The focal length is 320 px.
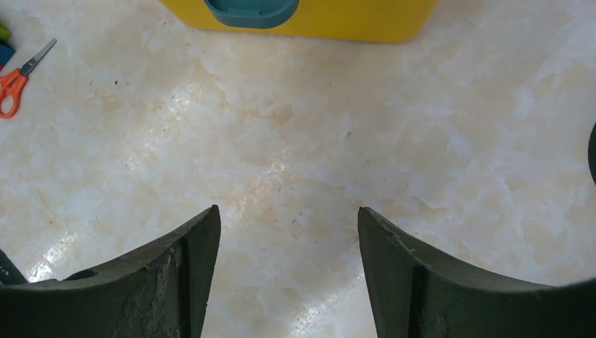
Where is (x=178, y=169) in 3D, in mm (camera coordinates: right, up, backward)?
(-105, 0, -275)

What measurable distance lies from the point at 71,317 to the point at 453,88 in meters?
0.267

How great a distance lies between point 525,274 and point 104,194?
1.170ft

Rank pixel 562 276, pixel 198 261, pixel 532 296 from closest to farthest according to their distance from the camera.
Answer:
pixel 532 296, pixel 198 261, pixel 562 276

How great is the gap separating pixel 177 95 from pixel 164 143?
1.72 inches

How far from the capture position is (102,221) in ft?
0.932

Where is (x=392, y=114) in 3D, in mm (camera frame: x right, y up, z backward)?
(76, 43, -252)

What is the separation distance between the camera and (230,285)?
0.873 ft

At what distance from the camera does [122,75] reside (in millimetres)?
286

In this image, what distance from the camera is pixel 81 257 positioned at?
11.26 inches

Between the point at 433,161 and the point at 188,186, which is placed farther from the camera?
the point at 188,186

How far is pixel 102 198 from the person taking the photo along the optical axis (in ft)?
0.934

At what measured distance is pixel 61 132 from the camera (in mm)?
293

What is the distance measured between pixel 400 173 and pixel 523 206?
0.094 m

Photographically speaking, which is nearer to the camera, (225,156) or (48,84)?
(225,156)

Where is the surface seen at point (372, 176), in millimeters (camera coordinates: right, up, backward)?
(59, -6, -253)

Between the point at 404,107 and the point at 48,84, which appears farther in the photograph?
the point at 48,84

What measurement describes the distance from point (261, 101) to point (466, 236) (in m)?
0.196

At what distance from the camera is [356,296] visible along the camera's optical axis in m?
0.252

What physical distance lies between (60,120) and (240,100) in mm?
177

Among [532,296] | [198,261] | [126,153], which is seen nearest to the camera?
[532,296]

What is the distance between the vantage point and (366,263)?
13.1cm

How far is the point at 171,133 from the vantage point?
10.92 inches
